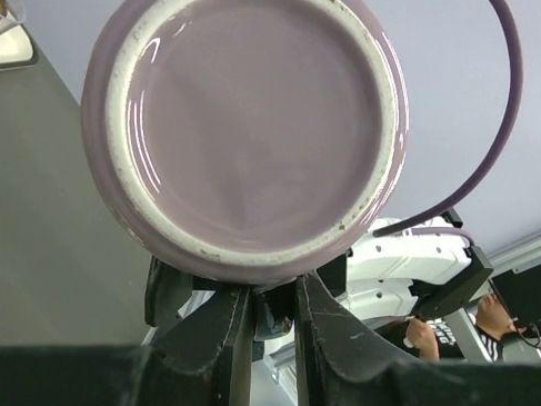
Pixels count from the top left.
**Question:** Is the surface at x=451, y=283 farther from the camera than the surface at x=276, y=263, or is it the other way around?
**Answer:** The surface at x=451, y=283 is deeper.

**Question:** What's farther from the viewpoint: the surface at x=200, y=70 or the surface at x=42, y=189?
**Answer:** My answer is the surface at x=42, y=189.

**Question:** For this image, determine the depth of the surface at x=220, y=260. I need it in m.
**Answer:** Roughly 0.108 metres from the viewpoint.

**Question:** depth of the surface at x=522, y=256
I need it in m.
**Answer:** About 0.827 metres from the camera.

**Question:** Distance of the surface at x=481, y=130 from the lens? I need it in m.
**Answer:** Roughly 0.744 metres from the viewpoint.

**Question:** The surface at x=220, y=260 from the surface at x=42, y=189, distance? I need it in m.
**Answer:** I'd say 0.485 metres.

